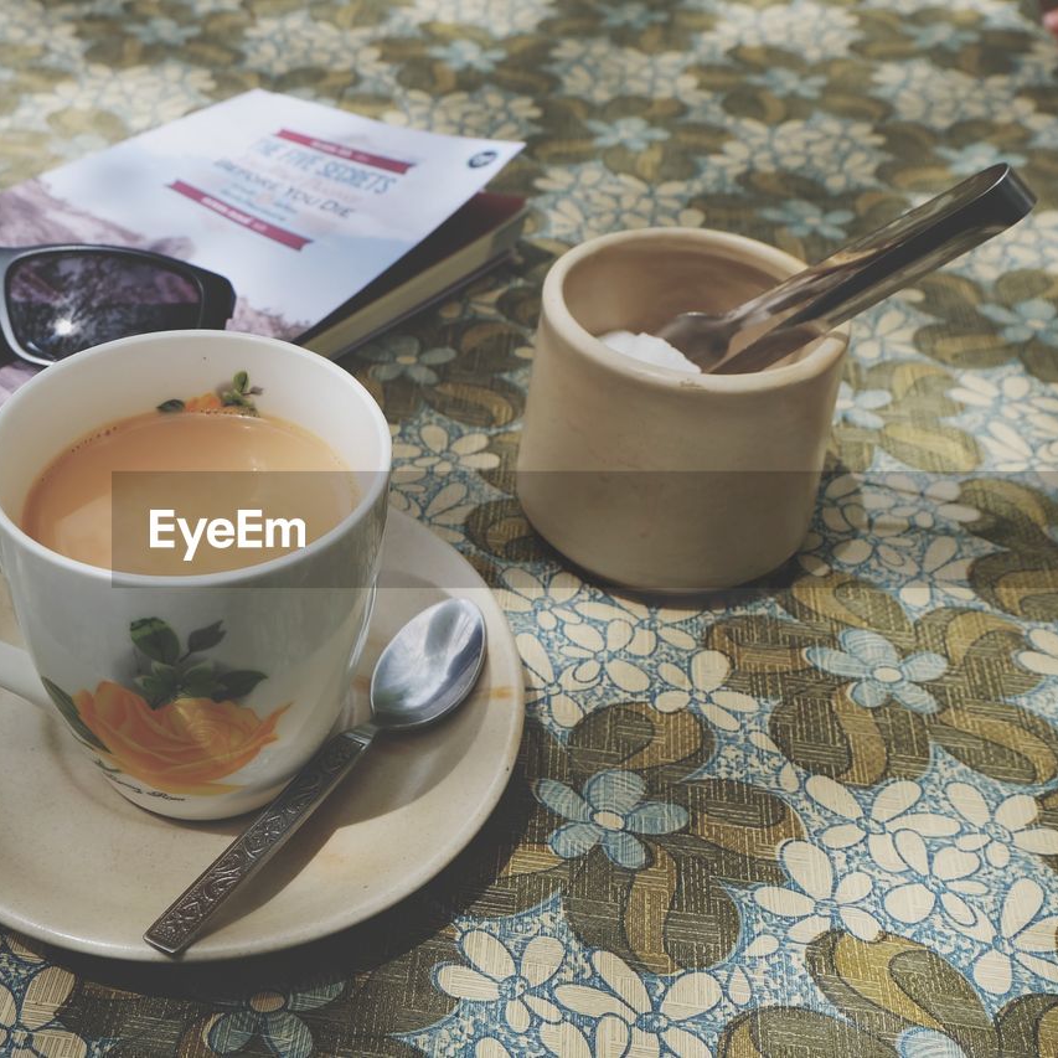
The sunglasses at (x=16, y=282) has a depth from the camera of forty-four centimetres.
